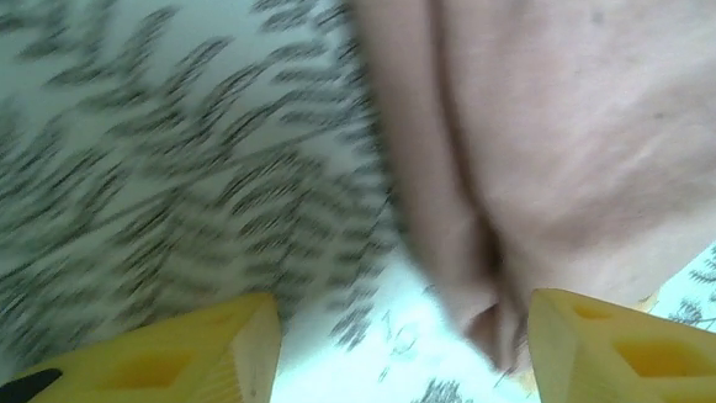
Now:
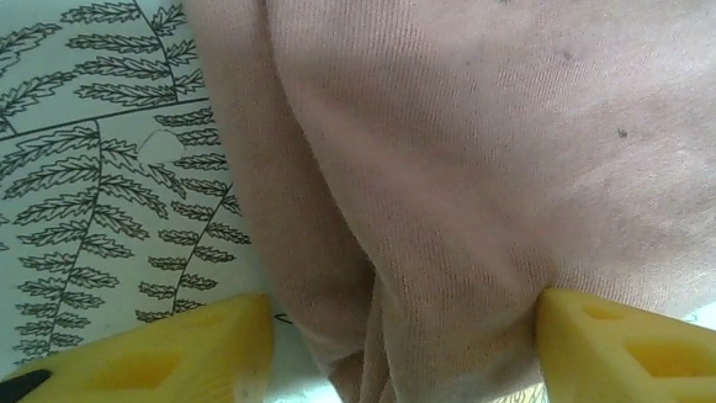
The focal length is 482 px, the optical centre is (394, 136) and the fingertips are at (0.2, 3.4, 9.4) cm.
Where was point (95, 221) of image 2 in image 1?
[296, 229]
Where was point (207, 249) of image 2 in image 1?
[377, 240]
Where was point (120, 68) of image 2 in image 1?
[309, 96]
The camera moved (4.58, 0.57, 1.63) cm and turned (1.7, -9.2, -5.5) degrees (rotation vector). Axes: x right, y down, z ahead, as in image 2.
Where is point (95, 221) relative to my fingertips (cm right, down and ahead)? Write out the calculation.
In image 1: (296, 229)
Lens distortion: small
Corrected for the turn = (296, 229) rotated by (-1.7, 9.2, 5.5) degrees = (365, 236)
Parallax in x = 365 - 95 = 270 px
Pixels from centre = 365 - 394 = -29 px
Depth = (focal length * move right - pixels from centre * move ahead) / parallax = (482 * 4.58 - (-29) * 1.63) / 270 = (2207.56 - (-47.27)) / 270 = 2254.83 / 270 = 8.4 cm
Right of the camera = (x - centre x) * depth / focal length = (95 - 394) * 8.4 / 482 = -5.2 cm
Down from the camera = (y - centre y) * depth / focal length = (221 - 136) * 8.4 / 482 = 1.5 cm
From the fingertips = (right, down, depth) - fingertips = (-5.2, 1.5, 8.4) - (0.2, 3.4, 9.4) = (-5.4, -1.9, -1.0) cm
Between the fingers? no
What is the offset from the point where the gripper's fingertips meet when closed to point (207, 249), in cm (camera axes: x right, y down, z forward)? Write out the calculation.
In image 1: (377, 240)
Lens distortion: small
Corrected for the turn = (377, 240) rotated by (-1.7, 9.2, 5.5) degrees = (444, 257)
Parallax in x = 444 - 207 = 237 px
Pixels from centre = 444 - 394 = 50 px
Depth = (focal length * move right - pixels from centre * move ahead) / parallax = (482 * 4.58 - 50 * 1.63) / 237 = (2207.56 - 81.5) / 237 = 2126.06 / 237 = 9.0 cm
Right of the camera = (x - centre x) * depth / focal length = (207 - 394) * 9.0 / 482 = -3.5 cm
Down from the camera = (y - centre y) * depth / focal length = (249 - 136) * 9.0 / 482 = 2.1 cm
From the fingertips = (right, down, depth) - fingertips = (-3.5, 2.1, 9.0) - (0.2, 3.4, 9.4) = (-3.7, -1.3, -0.4) cm
Between the fingers? maybe
